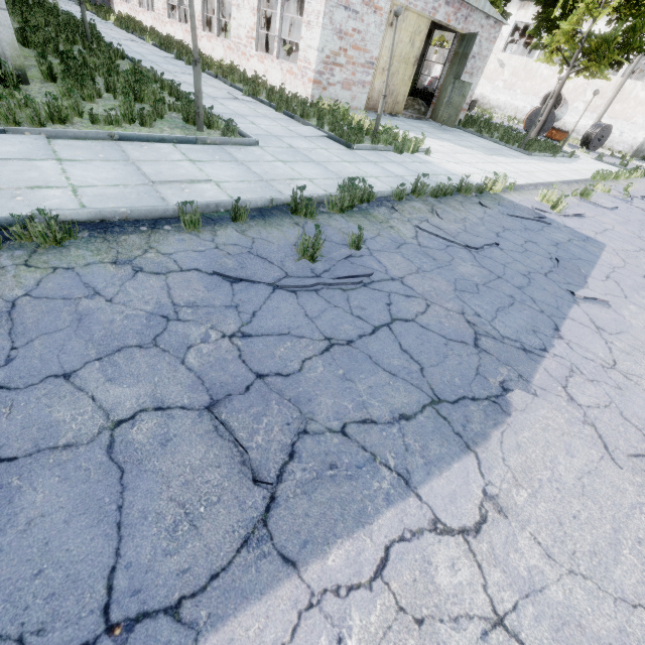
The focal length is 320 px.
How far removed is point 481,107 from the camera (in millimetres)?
38750

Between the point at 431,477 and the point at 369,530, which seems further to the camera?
the point at 431,477

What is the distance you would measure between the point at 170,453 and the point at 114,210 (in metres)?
3.23

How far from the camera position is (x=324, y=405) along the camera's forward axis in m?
2.60

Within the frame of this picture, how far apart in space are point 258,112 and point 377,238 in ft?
27.2

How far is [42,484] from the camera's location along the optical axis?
1812 millimetres

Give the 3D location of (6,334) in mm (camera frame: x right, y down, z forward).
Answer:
(-2424, 89, 2475)

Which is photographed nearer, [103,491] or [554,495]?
[103,491]

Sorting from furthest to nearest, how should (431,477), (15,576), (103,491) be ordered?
(431,477) > (103,491) > (15,576)

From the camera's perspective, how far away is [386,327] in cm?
354

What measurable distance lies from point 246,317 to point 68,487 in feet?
5.91

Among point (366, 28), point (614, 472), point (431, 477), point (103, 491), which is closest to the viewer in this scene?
point (103, 491)

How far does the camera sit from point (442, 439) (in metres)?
2.59

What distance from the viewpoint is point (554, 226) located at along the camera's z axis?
7934mm

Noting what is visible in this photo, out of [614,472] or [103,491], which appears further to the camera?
[614,472]

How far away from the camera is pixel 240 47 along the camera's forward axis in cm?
1675

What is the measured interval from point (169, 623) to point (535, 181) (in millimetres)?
14853

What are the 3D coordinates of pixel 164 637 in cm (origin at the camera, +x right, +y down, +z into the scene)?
(-72, 144, 148)

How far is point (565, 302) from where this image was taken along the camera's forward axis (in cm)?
491

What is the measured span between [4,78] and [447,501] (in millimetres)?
10821

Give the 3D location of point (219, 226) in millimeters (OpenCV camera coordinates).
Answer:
(-1414, -1317, 4414)

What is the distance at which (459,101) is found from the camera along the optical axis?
16.9 m

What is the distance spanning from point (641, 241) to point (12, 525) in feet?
41.6
